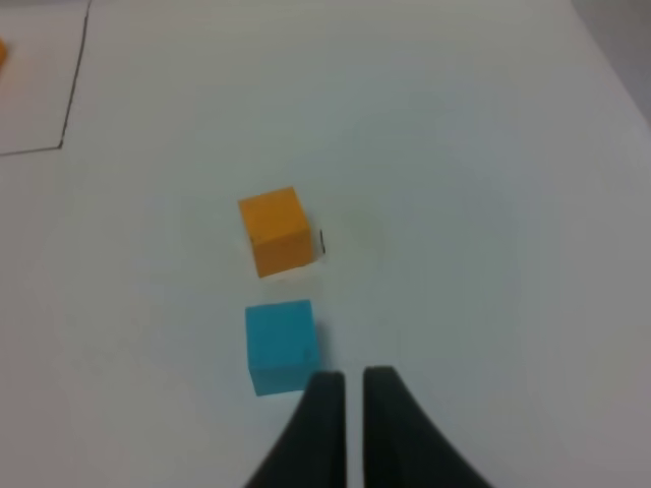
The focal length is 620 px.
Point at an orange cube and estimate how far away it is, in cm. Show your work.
Position in the image: (275, 218)
Endpoints: (268, 194), (288, 268)
Size in pixels = √((288 - 268)² + (268 - 194)²) = 77 px
Actual size ≈ 5.2 cm
Distance = focal length × actual size / size in pixels = 620 × 5.2 / 77 = 41.9 cm
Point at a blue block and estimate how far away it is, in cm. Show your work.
Position in the image: (281, 330)
Endpoints: (276, 304), (288, 391)
Size in pixels = √((288 - 276)² + (391 - 304)²) = 88 px
Actual size ≈ 5.2 cm
Distance = focal length × actual size / size in pixels = 620 × 5.2 / 88 = 36.6 cm
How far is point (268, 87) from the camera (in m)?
0.551
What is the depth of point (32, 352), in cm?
39.2
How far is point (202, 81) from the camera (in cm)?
55.8
